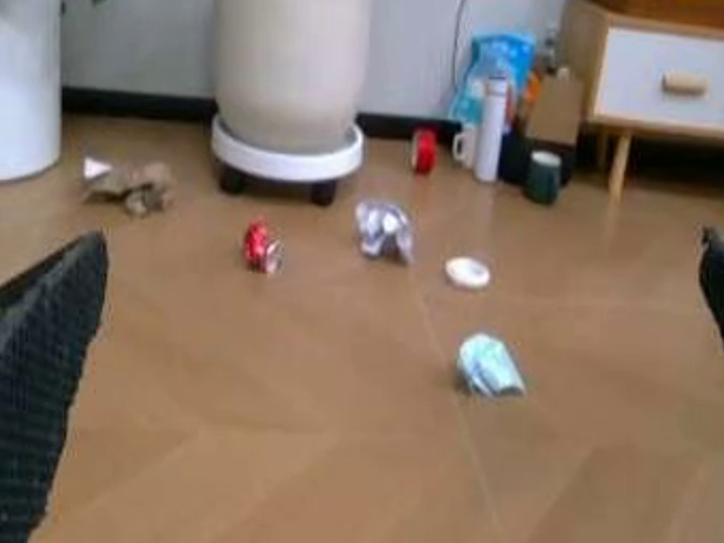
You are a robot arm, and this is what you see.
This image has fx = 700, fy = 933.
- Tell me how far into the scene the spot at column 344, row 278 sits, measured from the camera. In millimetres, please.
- about 1424 millimetres
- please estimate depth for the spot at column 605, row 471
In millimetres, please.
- about 1054 millimetres
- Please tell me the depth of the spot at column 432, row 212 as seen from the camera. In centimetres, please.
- about 174.9 centimetres
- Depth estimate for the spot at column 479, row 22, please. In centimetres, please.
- about 209.2 centimetres
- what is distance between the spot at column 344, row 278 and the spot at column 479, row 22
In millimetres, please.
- about 970 millimetres
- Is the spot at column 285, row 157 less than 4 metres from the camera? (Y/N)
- Y
